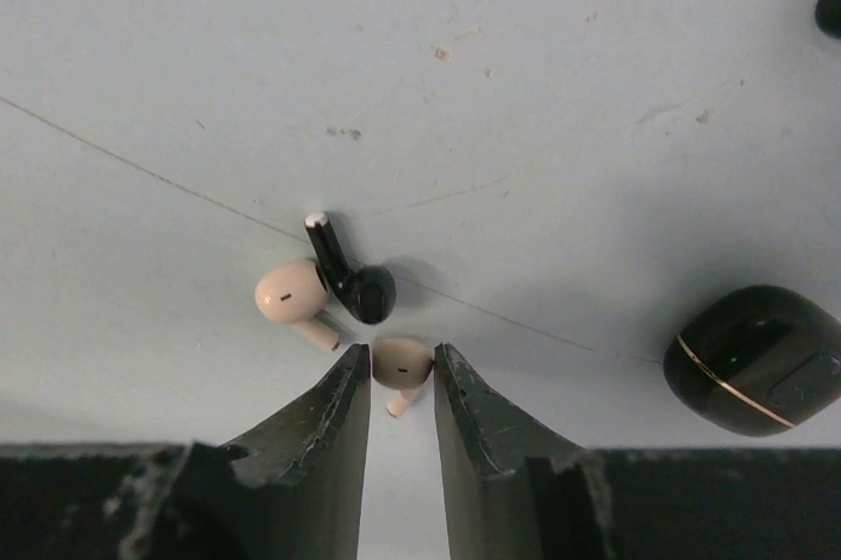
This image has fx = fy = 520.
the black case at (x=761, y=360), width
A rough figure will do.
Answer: 4 cm
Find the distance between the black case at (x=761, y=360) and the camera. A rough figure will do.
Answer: 14 cm
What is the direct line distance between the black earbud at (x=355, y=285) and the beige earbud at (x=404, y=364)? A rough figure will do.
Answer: 3 cm
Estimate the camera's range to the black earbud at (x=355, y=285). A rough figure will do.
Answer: 13 cm
